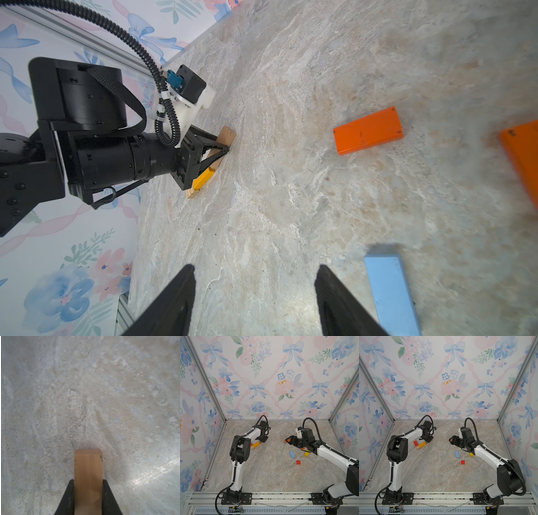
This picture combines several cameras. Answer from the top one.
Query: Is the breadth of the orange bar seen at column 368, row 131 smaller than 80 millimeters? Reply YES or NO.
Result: YES
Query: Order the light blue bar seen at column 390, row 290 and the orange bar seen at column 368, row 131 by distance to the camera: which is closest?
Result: The light blue bar
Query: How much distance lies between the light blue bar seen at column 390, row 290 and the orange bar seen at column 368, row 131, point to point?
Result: Around 14.2 centimeters
